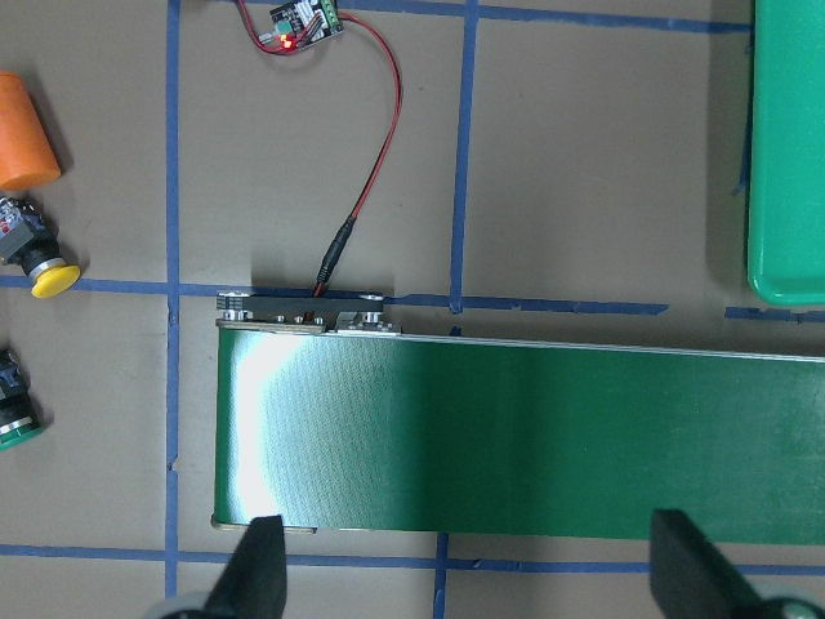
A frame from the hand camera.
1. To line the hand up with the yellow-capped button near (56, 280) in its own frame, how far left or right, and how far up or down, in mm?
299 millimetres left, then 47 millimetres up
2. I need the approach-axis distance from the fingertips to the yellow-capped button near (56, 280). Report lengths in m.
0.316 metres
